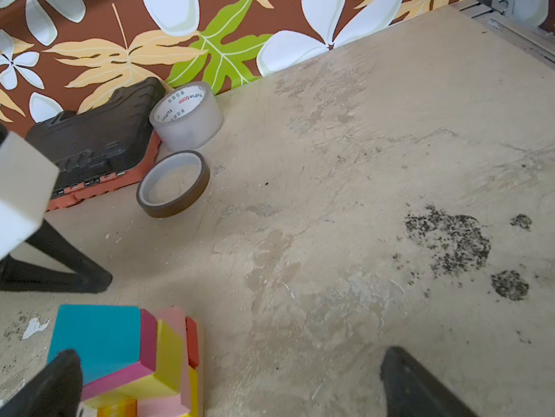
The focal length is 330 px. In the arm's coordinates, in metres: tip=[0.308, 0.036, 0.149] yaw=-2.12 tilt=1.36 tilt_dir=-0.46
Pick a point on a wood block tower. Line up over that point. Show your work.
Wood block tower: pixel (163, 370)
Going straight down, the gripper lands: below the picture
Error right in the picture ≈ -0.067 m
Error up in the picture ≈ 0.037 m
Picture right, in the arm's axes = (cos(yaw), sin(yaw)) = (cos(-2.12), sin(-2.12)) = (-0.522, -0.853)
Picture up, in the arm's axes = (-sin(yaw), cos(yaw)) = (0.853, -0.522)
Move = error right × picture right + error up × picture up = -0.067 × (-0.522, -0.853) + 0.037 × (0.853, -0.522) = (0.067, 0.038) m
New position = tip + move = (0.308, 0.036) + (0.067, 0.038) = (0.375, 0.074) m
Length of the move = √(0.067² + 0.038²) = 0.077 m
Lined up before moving (within 0.02 m)? 0.077 ≥ 0.02, so no
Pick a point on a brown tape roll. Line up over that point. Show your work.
Brown tape roll: pixel (173, 184)
Going straight down, the gripper lands: below the picture
Error right in the picture ≈ -0.123 m
Error up in the picture ≈ 0.272 m
Picture right, in the arm's axes = (cos(yaw), sin(yaw)) = (cos(-2.12), sin(-2.12)) = (-0.522, -0.853)
Picture up, in the arm's axes = (-sin(yaw), cos(yaw)) = (0.853, -0.522)
Move = error right × picture right + error up × picture up = -0.123 × (-0.522, -0.853) + 0.272 × (0.853, -0.522) = (0.296, -0.037) m
New position = tip + move = (0.308, 0.036) + (0.296, -0.037) = (0.604, -0.001) m
Length of the move = √(0.296² + (-0.037)²) = 0.298 m
Lined up before moving (within 0.02 m)? 0.298 ≥ 0.02, so no
